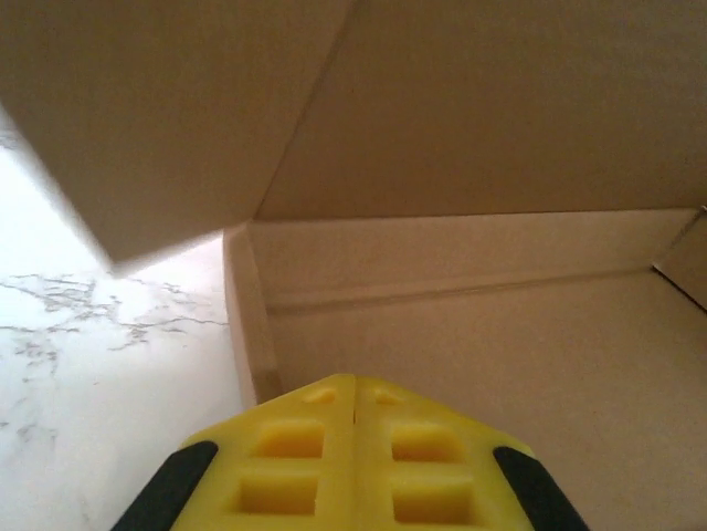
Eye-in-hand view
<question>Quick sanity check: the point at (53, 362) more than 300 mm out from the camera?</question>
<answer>no</answer>
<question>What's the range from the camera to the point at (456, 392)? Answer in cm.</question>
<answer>approximately 18.1 cm</answer>
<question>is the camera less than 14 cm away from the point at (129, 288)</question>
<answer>no</answer>
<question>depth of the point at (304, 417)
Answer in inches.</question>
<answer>approximately 2.8 in</answer>
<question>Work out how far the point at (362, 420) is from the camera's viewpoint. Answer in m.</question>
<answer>approximately 0.070 m</answer>
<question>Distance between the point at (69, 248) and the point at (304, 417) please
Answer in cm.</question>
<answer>approximately 18.1 cm</answer>
